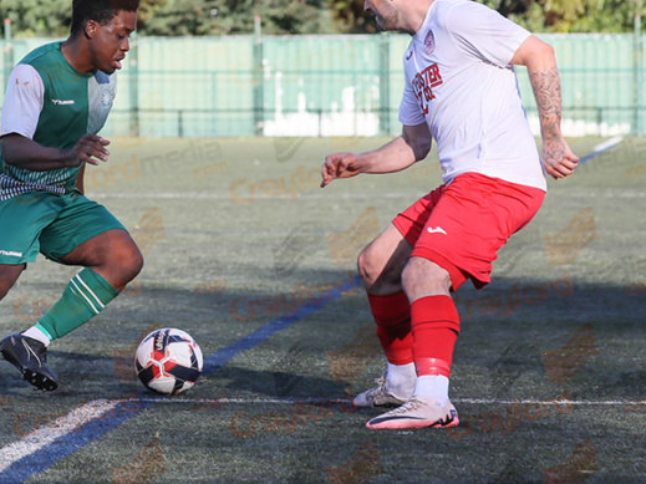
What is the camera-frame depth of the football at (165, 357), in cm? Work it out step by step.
Opposite edges: (134, 361), (203, 361)
Real span across the line of sight ≈ 26.7 cm
Span in the image = 203 − 134 = 69 px
Focal length ≈ 3160 px
Distance from the camera = focal length × real span ÷ span in the image = 3160 × 26.7 ÷ 69 = 1222.8 cm
